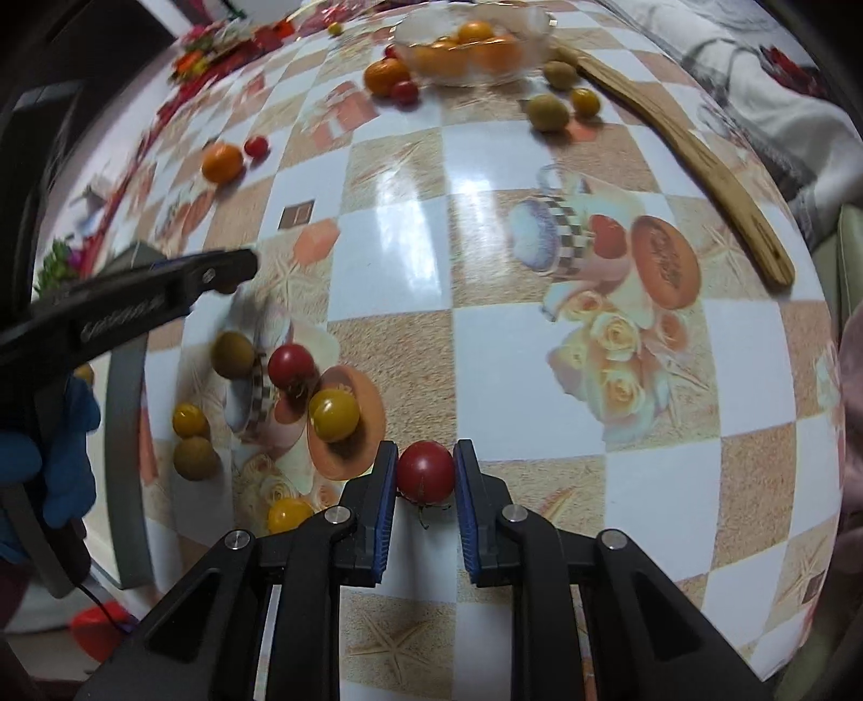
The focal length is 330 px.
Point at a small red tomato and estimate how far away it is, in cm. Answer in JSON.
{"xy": [405, 93], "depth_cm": 17.4}
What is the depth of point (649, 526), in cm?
10.5
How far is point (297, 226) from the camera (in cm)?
18.0
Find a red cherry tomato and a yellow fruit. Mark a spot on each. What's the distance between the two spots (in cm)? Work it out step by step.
Red cherry tomato: pixel (426, 468), depth: about 10.3 cm
Yellow fruit: pixel (289, 512), depth: about 13.1 cm
Gap across the image: about 7.0 cm
Depth gap = 13.1 - 10.3 = 2.8 cm
Total distance = sqrt(gap across the image^2 + depth gap^2) = sqrt(7.0^2 + 2.8^2) = 7.5 cm
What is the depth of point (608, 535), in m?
0.061
